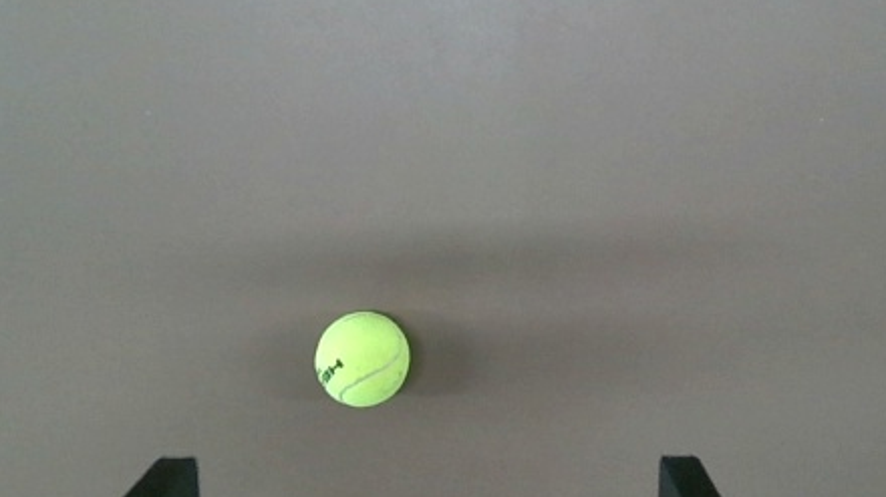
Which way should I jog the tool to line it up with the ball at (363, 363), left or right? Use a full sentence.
From the hand's current position, the ball at (363, 363) is to the left.
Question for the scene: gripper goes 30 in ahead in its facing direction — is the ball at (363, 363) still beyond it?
No
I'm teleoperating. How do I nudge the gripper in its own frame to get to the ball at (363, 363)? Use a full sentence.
The hand-frame displacement from the fingertips to the ball at (363, 363) is 2.8 in to the left, 3.8 in down and 14.3 in forward.
